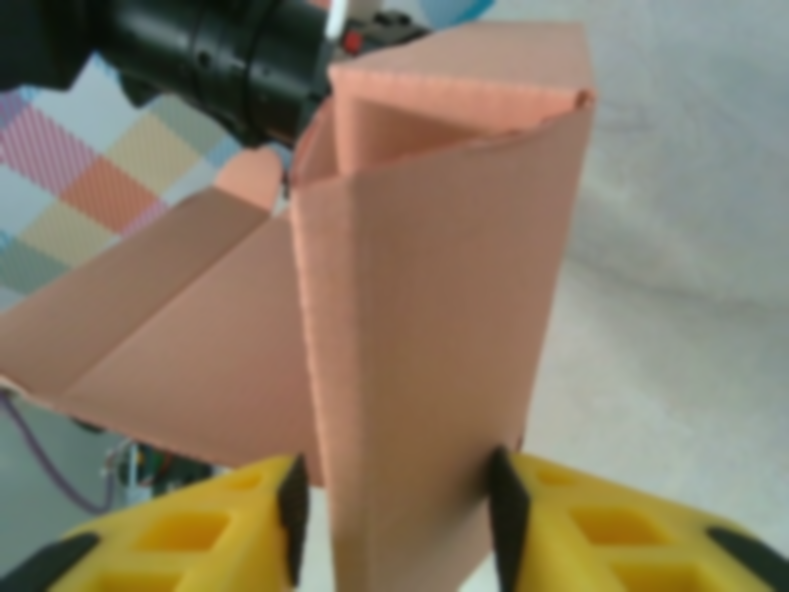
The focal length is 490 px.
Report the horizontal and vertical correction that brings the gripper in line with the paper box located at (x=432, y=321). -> Right: 0.4 cm / up: 4.2 cm.
